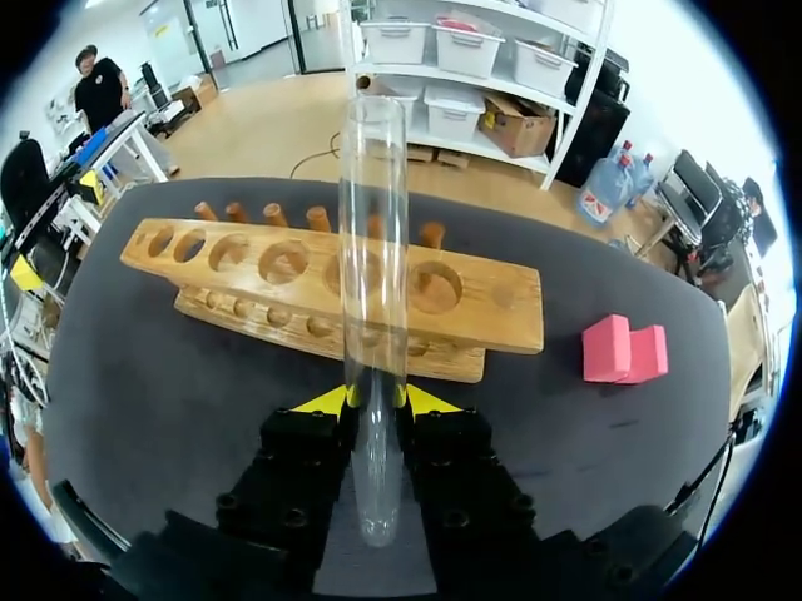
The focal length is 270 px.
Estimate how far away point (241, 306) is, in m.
0.169
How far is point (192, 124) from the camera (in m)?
2.020
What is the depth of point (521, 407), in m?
0.149
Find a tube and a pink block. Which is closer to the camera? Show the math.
Tube: pixel (374, 224), depth ≈ 8.0 cm
Pink block: pixel (605, 341), depth ≈ 13.7 cm
Compare the depths: 8.0 < 13.7
Answer: tube
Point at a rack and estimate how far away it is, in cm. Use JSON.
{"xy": [572, 113], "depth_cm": 80.9}
